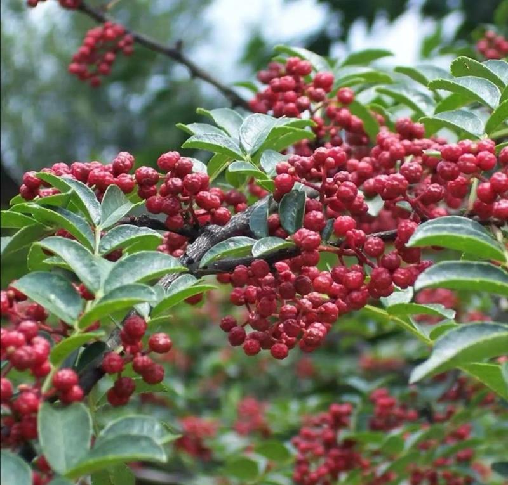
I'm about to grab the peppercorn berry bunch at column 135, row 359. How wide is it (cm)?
Around 1.4cm across.
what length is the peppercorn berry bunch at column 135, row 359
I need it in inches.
Somewhere around 0.9in.
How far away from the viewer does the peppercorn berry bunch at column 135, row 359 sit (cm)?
Roughly 28.2cm.
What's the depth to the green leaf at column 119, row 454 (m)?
Looks like 0.239m.
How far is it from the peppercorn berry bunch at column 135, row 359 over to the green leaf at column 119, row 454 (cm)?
About 4.5cm, straight-line.
